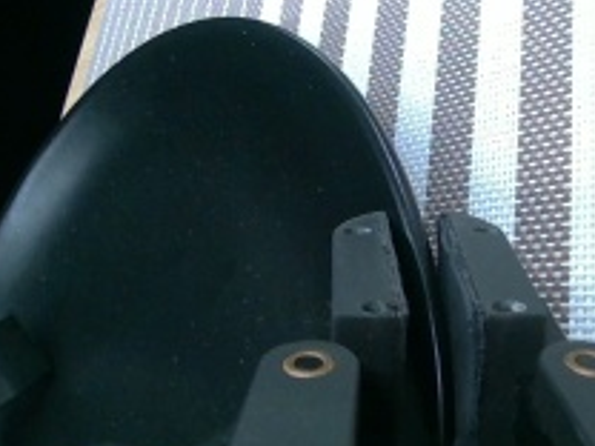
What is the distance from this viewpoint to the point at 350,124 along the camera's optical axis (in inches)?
4.74

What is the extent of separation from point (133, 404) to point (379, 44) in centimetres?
12.0

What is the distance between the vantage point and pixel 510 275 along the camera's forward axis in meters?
0.078

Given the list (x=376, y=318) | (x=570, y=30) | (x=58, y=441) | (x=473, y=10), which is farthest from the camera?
(x=58, y=441)

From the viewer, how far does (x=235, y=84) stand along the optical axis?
17.0cm

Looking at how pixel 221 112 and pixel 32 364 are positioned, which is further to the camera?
pixel 32 364

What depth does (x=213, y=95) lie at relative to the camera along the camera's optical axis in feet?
0.582

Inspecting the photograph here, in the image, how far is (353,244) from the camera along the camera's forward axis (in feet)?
0.297

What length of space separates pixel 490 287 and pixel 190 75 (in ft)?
0.428

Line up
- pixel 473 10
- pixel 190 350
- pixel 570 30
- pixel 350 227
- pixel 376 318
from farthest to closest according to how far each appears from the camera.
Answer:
1. pixel 190 350
2. pixel 473 10
3. pixel 570 30
4. pixel 350 227
5. pixel 376 318

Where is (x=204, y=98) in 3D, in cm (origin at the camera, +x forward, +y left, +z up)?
(18.0, 2.6, 3.5)

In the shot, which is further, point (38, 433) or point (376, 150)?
point (38, 433)

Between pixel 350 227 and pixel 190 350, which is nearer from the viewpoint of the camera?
pixel 350 227

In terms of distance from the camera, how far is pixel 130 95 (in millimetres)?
202

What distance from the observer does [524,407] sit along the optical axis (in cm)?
7.1

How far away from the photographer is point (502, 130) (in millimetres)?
128

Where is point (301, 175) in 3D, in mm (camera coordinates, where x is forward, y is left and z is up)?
(146, -1, 11)

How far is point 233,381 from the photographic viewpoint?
0.148m

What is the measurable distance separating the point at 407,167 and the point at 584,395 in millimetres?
91

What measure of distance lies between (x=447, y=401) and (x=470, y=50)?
3.59 inches

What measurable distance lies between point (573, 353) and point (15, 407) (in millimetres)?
196

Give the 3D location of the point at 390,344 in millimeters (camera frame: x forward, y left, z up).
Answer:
(73, -11, -14)
